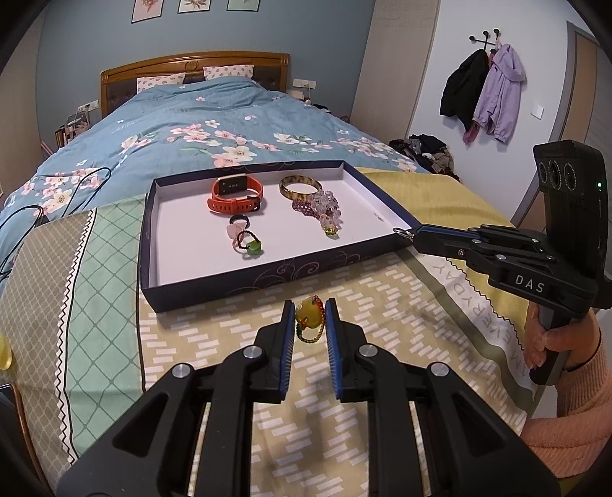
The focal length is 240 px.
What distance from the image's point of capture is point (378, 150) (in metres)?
0.894

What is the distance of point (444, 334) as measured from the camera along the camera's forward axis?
188 millimetres

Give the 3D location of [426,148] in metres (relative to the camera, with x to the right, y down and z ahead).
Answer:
(0.886, -0.734, 1.505)

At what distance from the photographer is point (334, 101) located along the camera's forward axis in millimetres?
2294

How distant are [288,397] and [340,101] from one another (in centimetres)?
282.9

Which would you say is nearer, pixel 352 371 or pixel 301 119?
pixel 352 371

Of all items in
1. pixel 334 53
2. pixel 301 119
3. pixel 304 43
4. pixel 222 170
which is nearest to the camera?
pixel 222 170

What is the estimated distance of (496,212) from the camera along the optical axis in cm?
43.5

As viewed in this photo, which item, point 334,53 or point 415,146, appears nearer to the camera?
point 415,146

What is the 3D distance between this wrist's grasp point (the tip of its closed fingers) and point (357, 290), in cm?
9.8

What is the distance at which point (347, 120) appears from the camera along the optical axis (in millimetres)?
2508

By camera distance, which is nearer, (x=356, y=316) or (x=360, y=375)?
(x=360, y=375)

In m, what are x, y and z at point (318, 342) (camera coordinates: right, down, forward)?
(0.008, 0.074, 0.171)

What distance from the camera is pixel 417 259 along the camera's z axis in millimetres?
265

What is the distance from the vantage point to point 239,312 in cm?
17.9

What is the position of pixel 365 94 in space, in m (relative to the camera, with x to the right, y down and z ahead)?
(0.630, -1.677, 2.158)

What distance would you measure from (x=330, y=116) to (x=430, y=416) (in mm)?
1424

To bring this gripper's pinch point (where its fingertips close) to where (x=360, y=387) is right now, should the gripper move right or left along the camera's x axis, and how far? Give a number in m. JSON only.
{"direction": "right", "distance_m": 0.017}

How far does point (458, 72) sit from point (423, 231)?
184.6 cm

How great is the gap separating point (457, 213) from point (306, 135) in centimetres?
71.5

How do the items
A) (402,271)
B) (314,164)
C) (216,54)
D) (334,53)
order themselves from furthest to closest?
(334,53) > (216,54) > (314,164) > (402,271)

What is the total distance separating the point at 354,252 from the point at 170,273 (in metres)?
0.178

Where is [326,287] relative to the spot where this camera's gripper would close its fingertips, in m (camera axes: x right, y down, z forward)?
(0.016, 0.003, 0.083)

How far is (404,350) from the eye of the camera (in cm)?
17.3

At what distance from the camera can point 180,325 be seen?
0.519 ft

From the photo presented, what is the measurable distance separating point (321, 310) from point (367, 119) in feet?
8.623

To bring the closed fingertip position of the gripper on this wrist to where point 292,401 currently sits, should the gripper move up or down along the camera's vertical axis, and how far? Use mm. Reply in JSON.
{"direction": "down", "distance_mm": 69}
